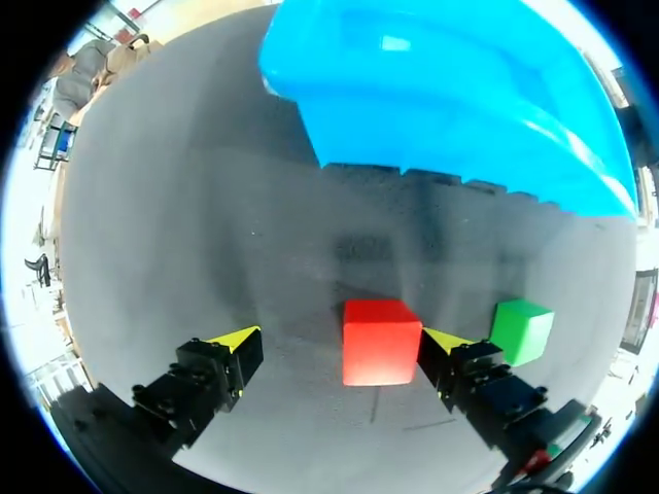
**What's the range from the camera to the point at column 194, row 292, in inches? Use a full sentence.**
The point at column 194, row 292 has a depth from the camera of 4.0 inches.

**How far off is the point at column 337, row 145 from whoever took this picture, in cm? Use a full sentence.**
The camera sees the point at column 337, row 145 at a depth of 7.1 centimeters.

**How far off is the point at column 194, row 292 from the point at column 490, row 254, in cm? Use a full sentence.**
The point at column 490, row 254 and the point at column 194, row 292 sit about 16.6 centimeters from each other.

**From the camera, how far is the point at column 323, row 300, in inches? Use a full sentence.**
From the viewpoint of this photo, the point at column 323, row 300 is 4.0 inches away.

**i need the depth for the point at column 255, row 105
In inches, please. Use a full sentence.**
In this image, the depth of the point at column 255, row 105 is roughly 3.7 inches.

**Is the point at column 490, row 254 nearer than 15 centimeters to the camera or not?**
Yes.

